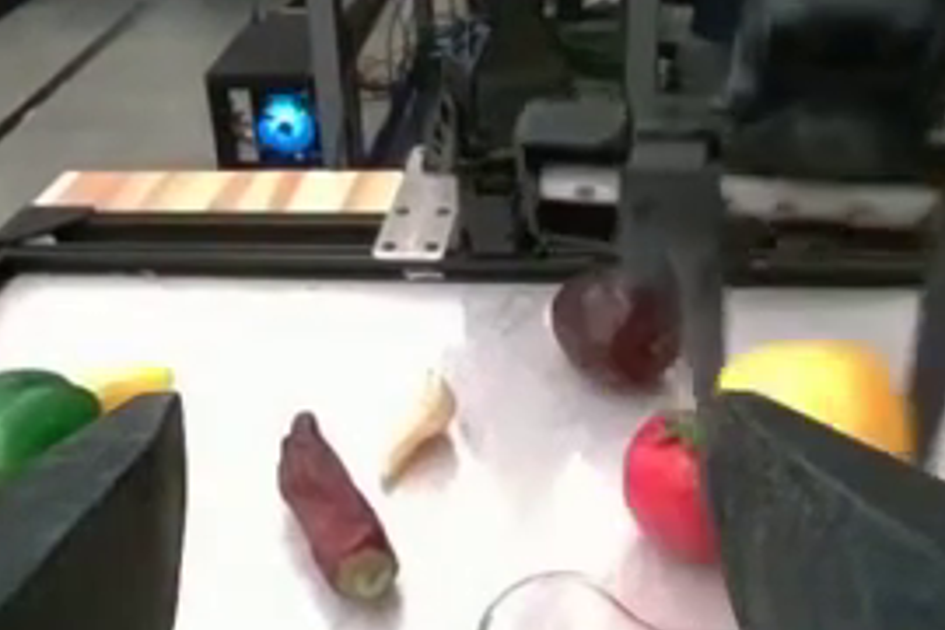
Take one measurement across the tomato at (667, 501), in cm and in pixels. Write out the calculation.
True size ≈ 6.1 cm
Edge pixels: (653, 419), (677, 553)
Apparent size = sqrt((677 - 653)^2 + (553 - 419)^2) = 136 px
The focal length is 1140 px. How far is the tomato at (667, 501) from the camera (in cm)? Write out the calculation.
Distance = focal length * true size / apparent size = 1140 * 6.1 / 136 = 51.1 cm
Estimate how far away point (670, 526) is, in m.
0.514
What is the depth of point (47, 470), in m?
0.087
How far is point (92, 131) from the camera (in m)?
3.466
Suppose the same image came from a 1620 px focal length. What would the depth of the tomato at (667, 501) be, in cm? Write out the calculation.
Distance = focal length * true size / apparent size = 1620 * 6.1 / 136 = 72.7 cm
